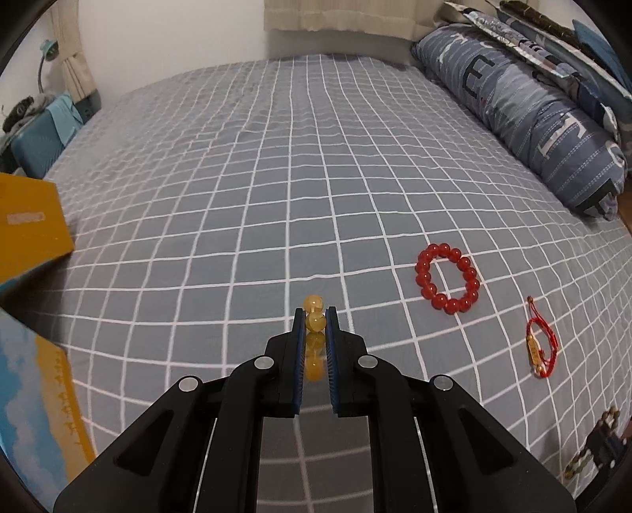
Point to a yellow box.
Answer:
(27,233)

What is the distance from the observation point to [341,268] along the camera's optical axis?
0.726 ft

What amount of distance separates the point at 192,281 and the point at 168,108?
2.203ft

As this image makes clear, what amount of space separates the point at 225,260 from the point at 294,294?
7.9cm

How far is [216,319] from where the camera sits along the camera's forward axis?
18.6 cm

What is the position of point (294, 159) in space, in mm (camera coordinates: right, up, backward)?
(-33, 146, -346)

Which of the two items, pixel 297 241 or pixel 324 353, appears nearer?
pixel 324 353

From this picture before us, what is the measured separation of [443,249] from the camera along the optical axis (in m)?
0.229

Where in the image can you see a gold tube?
(533, 349)

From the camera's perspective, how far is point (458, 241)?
24.4 cm

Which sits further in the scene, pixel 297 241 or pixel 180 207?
pixel 180 207

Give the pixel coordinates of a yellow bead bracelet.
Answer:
(315, 321)

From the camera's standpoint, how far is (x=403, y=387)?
5.9cm

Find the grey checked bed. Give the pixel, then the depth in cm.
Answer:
[276,178], 31.3 cm

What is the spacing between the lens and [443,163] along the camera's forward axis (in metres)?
0.363

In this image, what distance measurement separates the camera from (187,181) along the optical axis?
31.6 cm

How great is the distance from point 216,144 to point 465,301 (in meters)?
0.448

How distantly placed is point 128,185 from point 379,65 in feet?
2.952

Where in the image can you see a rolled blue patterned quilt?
(534, 118)

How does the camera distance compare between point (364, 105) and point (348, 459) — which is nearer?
point (348, 459)

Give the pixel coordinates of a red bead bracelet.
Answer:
(448, 277)

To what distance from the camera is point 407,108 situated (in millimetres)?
527

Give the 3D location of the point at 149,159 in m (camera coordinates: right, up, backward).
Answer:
(-0.335, 0.195, -0.376)
